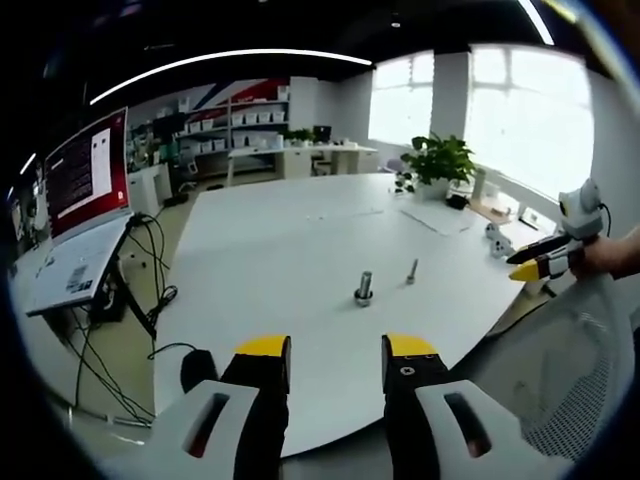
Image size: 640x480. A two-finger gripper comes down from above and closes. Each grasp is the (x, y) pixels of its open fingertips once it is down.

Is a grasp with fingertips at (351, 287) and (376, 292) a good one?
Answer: Yes

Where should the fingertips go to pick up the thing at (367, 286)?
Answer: [[353, 286], [375, 289]]

